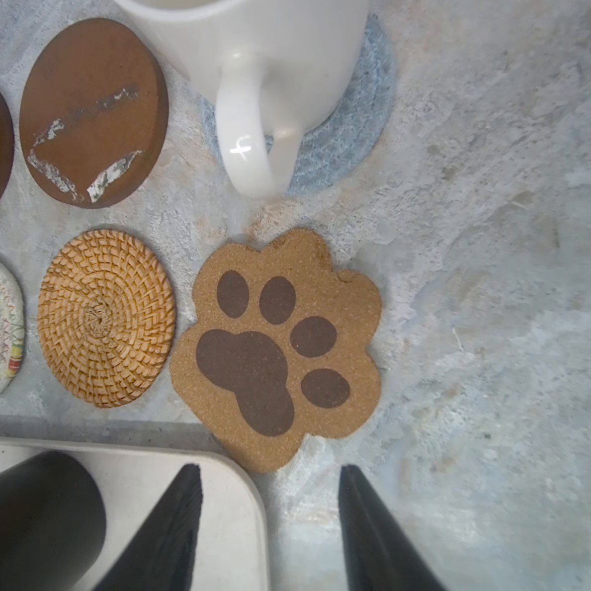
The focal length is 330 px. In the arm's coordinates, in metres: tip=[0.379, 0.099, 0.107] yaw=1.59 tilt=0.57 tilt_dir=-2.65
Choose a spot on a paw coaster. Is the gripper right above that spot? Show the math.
Paw coaster: at (276, 376)
Going straight down, the gripper lands at: (311, 399)
Error right in the image ≈ -0.019 m
Error up in the image ≈ 0.010 m
Image right, in the arm's axes = (cos(yaw), sin(yaw)) = (cos(1.59), sin(1.59)) = (-0.019, 1.000)
Image up, in the arm's axes = (-sin(yaw), cos(yaw)) = (-1.000, -0.019)
Move = error right × image right + error up × image up = -0.019 × (-0.019, 1.000) + 0.010 × (-1.000, -0.019) = (-0.010, -0.019) m
Target = tip + move = (0.379, 0.099) + (-0.010, -0.019) = (0.369, 0.080) m
Distance to move = √((-0.010)² + (-0.019)²) = 0.021 m
Lined up (within 0.02 m)? 0.021 ≥ 0.02, so no
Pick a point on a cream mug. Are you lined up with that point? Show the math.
Cream mug: at (263, 51)
Going straight down, the gripper lands at: (311, 399)
Error right in the image ≈ 0.001 m
Error up in the image ≈ 0.114 m
Image right, in the arm's axes = (cos(yaw), sin(yaw)) = (cos(1.59), sin(1.59)) = (-0.019, 1.000)
Image up, in the arm's axes = (-sin(yaw), cos(yaw)) = (-1.000, -0.019)
Move = error right × image right + error up × image up = 0.001 × (-0.019, 1.000) + 0.114 × (-1.000, -0.019) = (-0.114, -0.001) m
Target = tip + move = (0.379, 0.099) + (-0.114, -0.001) = (0.265, 0.098) m
Distance to move = √((-0.114)² + (-0.001)²) = 0.114 m
Lined up (within 0.02 m)? 0.114 ≥ 0.02, so no
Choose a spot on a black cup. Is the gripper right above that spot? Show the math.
Black cup: at (18, 534)
Going straight down, the gripper lands at: (311, 399)
Error right in the image ≈ -0.148 m
Error up in the image ≈ -0.064 m
Image right, in the arm's axes = (cos(yaw), sin(yaw)) = (cos(1.59), sin(1.59)) = (-0.019, 1.000)
Image up, in the arm's axes = (-sin(yaw), cos(yaw)) = (-1.000, -0.019)
Move = error right × image right + error up × image up = -0.148 × (-0.019, 1.000) + (-0.064) × (-1.000, -0.019) = (0.067, -0.147) m
Target = tip + move = (0.379, 0.099) + (0.067, -0.147) = (0.446, -0.048) m
Distance to move = √(0.067² + (-0.147)²) = 0.162 m
Lined up (within 0.02 m)? 0.162 ≥ 0.02, so no
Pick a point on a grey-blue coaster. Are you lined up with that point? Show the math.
Grey-blue coaster: at (339, 142)
Going straight down, the gripper lands at: (311, 399)
Error right in the image ≈ 0.016 m
Error up in the image ≈ 0.125 m
Image right, in the arm's axes = (cos(yaw), sin(yaw)) = (cos(1.59), sin(1.59)) = (-0.019, 1.000)
Image up, in the arm's axes = (-sin(yaw), cos(yaw)) = (-1.000, -0.019)
Move = error right × image right + error up × image up = 0.016 × (-0.019, 1.000) + 0.125 × (-1.000, -0.019) = (-0.125, 0.014) m
Target = tip + move = (0.379, 0.099) + (-0.125, 0.014) = (0.254, 0.113) m
Distance to move = √((-0.125)² + 0.014²) = 0.126 m
Lined up (within 0.02 m)? 0.126 ≥ 0.02, so no
